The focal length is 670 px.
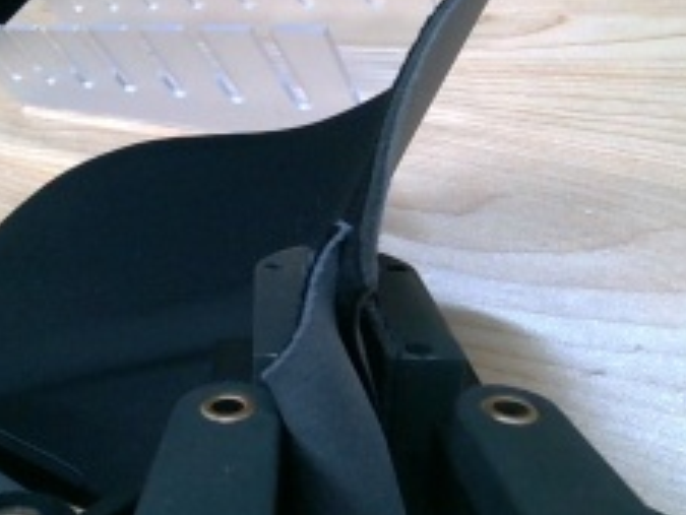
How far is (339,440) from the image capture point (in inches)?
2.86

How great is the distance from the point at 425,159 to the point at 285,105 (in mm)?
64

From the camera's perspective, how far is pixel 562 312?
0.216m

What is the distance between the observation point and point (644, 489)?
0.591 ft

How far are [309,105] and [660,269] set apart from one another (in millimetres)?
143

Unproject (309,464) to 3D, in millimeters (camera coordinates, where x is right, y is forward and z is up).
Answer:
(-4, 72, -23)

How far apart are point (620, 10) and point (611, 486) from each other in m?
0.271

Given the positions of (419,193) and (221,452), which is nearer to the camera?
(221,452)

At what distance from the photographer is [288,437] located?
2.91 inches

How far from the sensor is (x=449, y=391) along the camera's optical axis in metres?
0.080

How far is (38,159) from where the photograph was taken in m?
0.387

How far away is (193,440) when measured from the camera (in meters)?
0.068

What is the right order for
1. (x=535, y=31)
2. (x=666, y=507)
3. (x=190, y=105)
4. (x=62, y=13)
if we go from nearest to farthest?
1. (x=666, y=507)
2. (x=535, y=31)
3. (x=190, y=105)
4. (x=62, y=13)

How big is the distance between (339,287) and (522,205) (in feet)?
0.555

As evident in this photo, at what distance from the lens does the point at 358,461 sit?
0.237 feet

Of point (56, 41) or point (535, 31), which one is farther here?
point (56, 41)

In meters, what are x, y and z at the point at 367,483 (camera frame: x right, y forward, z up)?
(0.003, 0.072, -0.025)

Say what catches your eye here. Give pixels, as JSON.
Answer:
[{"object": "fabric", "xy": [135, 297]}]
